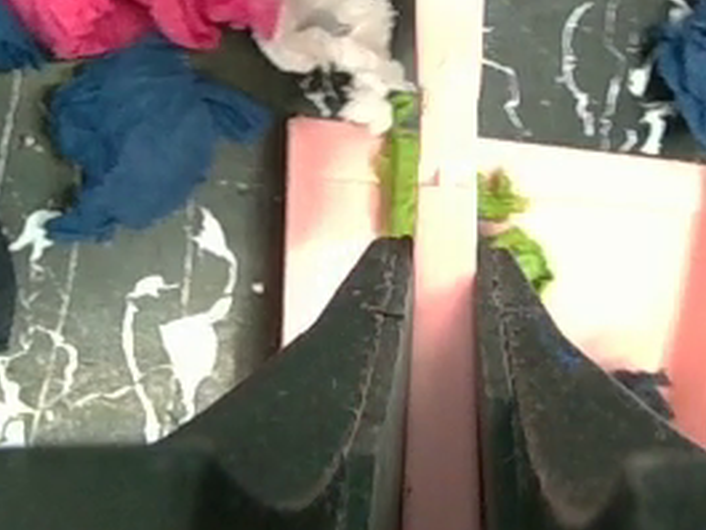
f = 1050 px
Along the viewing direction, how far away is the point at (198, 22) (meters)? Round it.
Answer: 0.24 meters
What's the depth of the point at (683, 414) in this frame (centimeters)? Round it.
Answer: 33 centimeters
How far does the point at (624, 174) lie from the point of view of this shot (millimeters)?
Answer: 317 millimeters
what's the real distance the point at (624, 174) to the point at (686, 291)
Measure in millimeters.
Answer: 45 millimeters
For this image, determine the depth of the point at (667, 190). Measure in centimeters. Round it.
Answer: 32 centimeters
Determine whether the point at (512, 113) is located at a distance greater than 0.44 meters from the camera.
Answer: No
